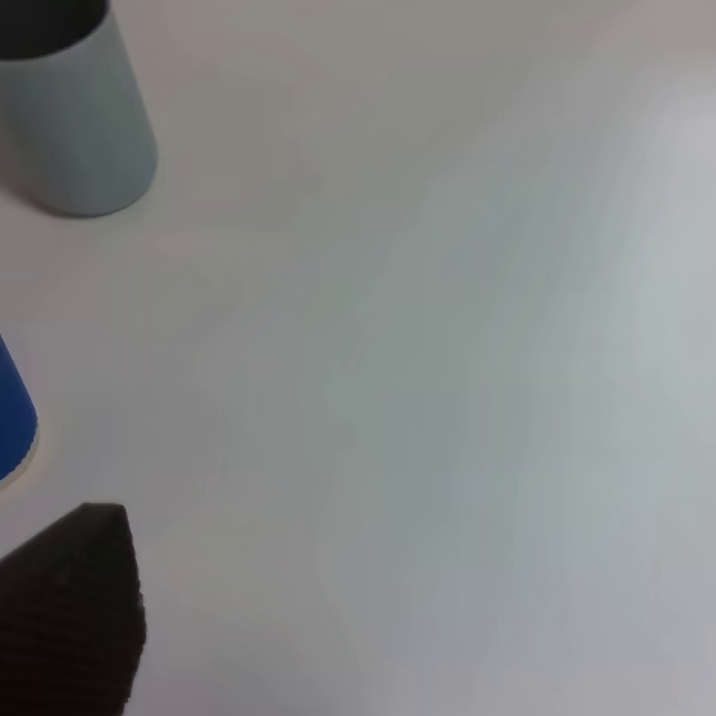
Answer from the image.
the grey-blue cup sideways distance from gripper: 17.8 cm to the left
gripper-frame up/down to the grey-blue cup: 1.6 cm up
